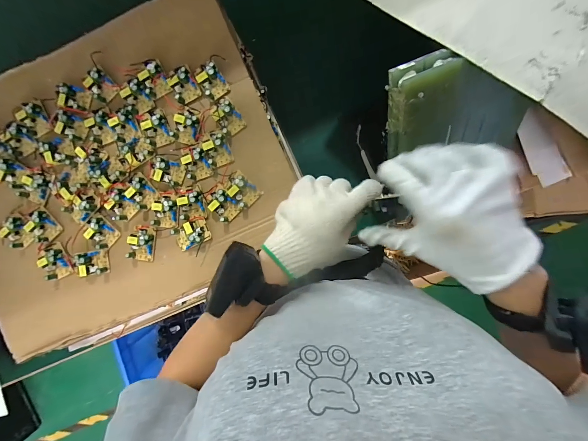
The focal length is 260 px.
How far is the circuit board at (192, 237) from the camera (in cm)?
37.7
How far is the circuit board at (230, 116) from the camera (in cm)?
36.9
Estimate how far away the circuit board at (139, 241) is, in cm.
38.1
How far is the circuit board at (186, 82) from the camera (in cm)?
37.1
